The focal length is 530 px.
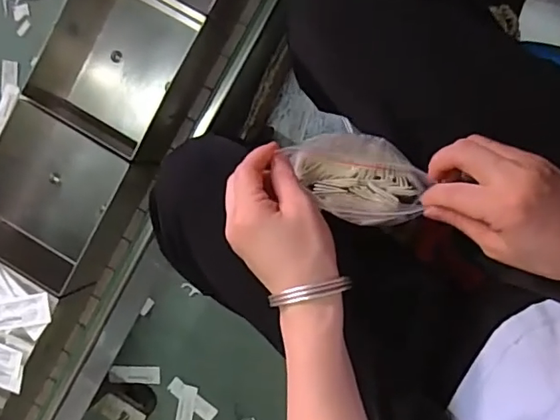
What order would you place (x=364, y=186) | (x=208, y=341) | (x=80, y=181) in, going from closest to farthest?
(x=364, y=186), (x=80, y=181), (x=208, y=341)

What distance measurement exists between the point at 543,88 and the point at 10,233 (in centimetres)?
56.0

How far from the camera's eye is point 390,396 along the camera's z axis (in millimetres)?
450

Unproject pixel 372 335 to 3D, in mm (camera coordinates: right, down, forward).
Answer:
(82, 112, 474)

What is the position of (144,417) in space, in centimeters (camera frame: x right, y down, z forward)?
(-22.4, 34.3, 88.1)

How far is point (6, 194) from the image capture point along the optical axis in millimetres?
574

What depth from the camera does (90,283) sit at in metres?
0.607

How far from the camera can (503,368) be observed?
0.368 m

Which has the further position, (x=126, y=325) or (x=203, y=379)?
(x=203, y=379)

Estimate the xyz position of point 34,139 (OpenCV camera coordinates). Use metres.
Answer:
(-0.259, -0.074, 0.562)

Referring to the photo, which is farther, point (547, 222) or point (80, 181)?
point (80, 181)

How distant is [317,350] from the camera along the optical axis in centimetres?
35.2

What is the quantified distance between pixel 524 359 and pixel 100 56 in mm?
507

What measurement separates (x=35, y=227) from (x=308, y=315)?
400 mm

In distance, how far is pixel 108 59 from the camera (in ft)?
1.929

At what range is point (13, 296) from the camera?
0.541m

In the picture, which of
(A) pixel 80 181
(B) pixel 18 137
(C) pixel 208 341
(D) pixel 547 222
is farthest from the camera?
(C) pixel 208 341

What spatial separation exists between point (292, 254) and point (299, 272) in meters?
0.014

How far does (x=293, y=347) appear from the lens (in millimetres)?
366

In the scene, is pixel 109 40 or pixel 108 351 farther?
pixel 108 351

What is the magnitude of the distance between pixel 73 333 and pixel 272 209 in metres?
0.375

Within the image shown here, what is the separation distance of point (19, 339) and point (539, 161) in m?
0.510

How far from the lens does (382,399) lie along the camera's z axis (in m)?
0.454
